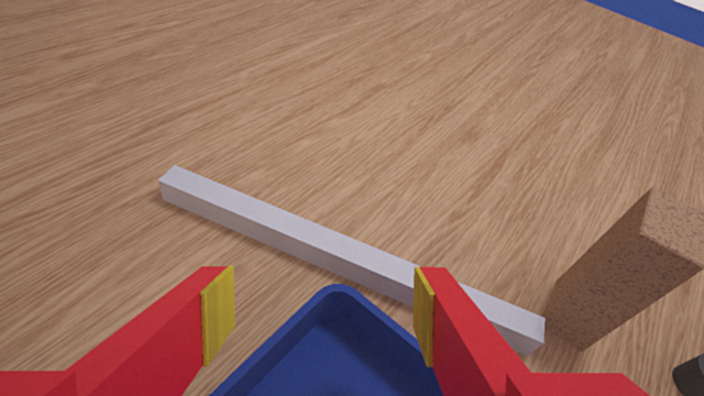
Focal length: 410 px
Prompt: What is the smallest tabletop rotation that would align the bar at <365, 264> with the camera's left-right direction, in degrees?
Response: 21 degrees

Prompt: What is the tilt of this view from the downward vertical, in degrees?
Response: 43 degrees

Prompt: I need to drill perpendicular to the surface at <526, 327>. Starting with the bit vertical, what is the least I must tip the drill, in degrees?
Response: 0 degrees

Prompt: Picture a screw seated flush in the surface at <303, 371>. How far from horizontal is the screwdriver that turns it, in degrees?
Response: 90 degrees

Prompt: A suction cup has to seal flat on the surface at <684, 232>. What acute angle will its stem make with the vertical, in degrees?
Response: 0 degrees

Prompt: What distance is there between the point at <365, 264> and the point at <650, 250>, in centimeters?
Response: 13 cm

